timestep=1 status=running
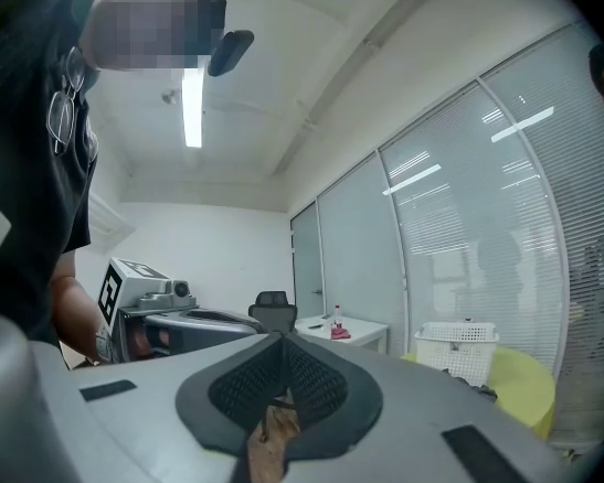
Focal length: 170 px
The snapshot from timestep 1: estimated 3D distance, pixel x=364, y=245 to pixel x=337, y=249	0.41 metres
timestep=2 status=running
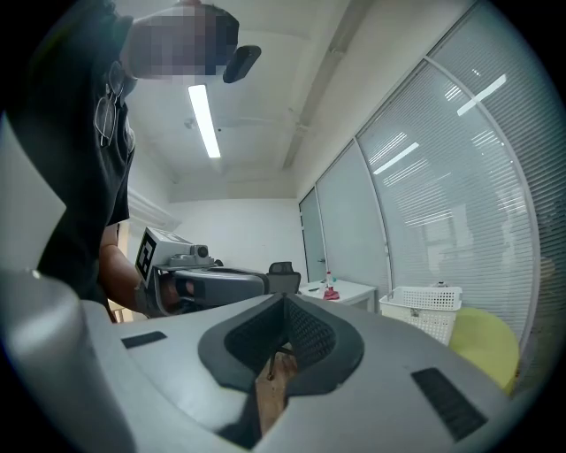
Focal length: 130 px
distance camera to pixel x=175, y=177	2.66 metres
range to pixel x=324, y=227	2.09 metres
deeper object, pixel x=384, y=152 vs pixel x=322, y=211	pixel x=322, y=211
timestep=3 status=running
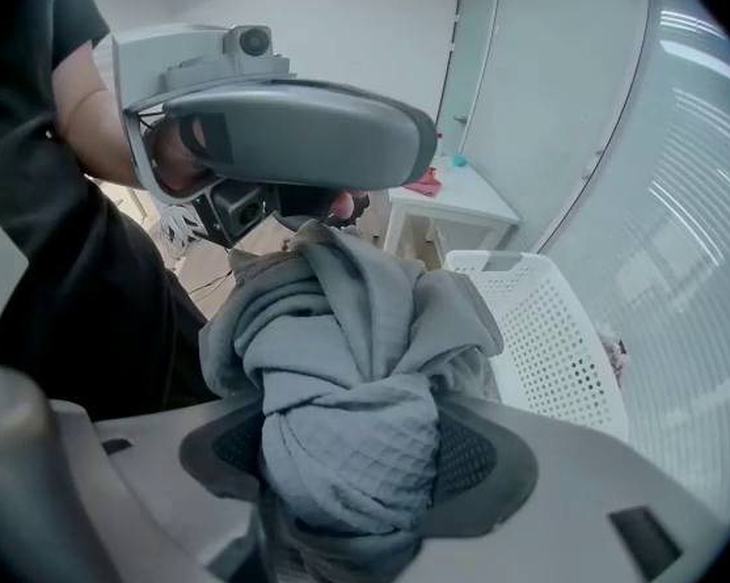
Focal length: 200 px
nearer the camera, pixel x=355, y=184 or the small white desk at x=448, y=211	pixel x=355, y=184
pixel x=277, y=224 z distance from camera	1.70 metres
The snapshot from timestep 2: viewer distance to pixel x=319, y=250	2.25 metres
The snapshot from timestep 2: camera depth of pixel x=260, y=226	2.86 metres
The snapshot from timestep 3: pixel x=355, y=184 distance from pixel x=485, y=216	0.93 metres
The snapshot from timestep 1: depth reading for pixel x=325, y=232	2.20 metres
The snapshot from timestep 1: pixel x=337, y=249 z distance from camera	1.98 metres
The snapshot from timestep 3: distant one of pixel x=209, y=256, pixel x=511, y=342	pixel x=209, y=256
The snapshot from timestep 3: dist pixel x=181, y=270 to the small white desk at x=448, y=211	1.99 metres
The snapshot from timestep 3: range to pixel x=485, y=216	0.77 metres
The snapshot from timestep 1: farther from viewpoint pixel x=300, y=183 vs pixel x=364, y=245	pixel x=300, y=183
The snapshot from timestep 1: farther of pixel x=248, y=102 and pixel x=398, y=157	pixel x=248, y=102
